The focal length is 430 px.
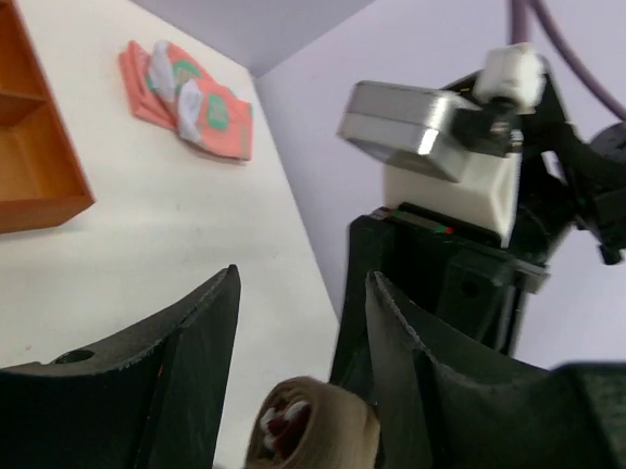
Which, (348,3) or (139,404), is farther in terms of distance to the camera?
(348,3)

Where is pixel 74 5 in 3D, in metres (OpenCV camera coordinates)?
(-0.259, -0.249, 0.458)

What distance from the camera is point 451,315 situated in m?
0.16

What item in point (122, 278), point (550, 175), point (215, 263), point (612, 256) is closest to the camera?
point (612, 256)

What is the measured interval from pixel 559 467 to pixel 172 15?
69.2 cm

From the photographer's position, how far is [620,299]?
561mm

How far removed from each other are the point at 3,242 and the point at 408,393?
333 mm

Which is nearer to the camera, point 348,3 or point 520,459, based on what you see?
point 520,459

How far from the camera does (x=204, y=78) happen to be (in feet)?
1.78

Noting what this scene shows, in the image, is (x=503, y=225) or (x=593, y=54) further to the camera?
(x=593, y=54)

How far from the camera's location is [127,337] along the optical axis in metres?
0.09

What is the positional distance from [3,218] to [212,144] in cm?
29.3

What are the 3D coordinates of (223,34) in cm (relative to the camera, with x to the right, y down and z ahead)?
(-14.3, -32.1, 67.4)

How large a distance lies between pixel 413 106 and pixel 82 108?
0.38 m

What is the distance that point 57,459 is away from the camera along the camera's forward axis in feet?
0.18

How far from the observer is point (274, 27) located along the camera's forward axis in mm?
702

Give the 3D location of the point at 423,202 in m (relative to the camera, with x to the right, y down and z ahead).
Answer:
(0.049, -0.014, 0.188)

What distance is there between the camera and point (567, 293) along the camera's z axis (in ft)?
1.93

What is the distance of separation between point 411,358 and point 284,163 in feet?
2.43

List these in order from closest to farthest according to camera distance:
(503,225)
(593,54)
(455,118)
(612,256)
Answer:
(455,118) → (503,225) → (612,256) → (593,54)

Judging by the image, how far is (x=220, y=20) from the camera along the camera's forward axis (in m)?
0.64

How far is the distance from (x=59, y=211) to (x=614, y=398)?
0.36 meters

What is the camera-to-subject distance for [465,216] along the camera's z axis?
17.4 cm
